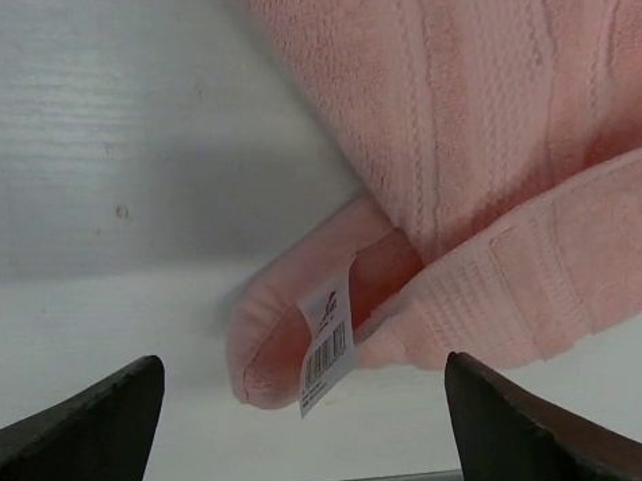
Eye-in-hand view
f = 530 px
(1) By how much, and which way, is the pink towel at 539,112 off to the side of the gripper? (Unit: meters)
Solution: 0.075 m right
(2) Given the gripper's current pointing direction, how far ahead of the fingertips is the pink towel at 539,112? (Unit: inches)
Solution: 2.8 in
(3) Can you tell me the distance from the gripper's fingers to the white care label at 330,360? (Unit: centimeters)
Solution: 1.4 cm
